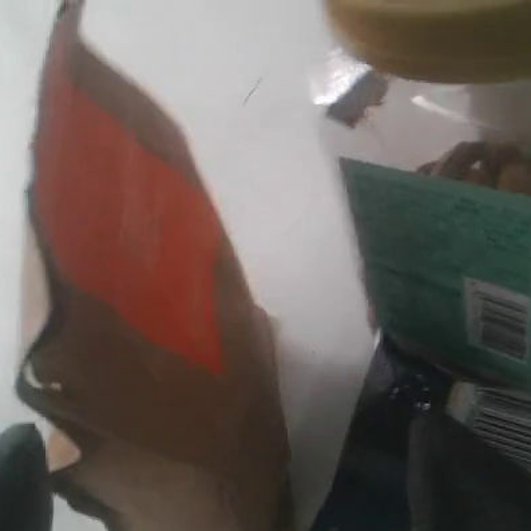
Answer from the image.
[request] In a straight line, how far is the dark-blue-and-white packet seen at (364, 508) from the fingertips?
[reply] About 4.5 inches.
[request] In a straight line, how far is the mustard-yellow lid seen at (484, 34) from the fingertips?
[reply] About 4.3 inches.
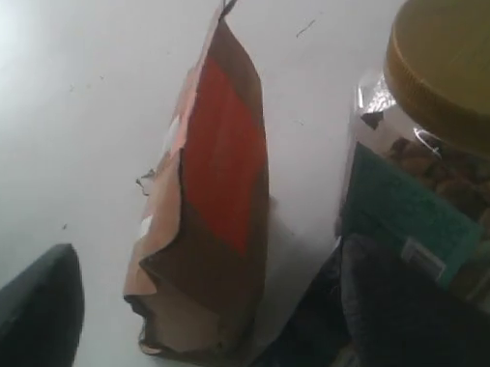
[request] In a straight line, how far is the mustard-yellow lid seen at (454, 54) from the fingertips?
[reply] About 5.0 inches.
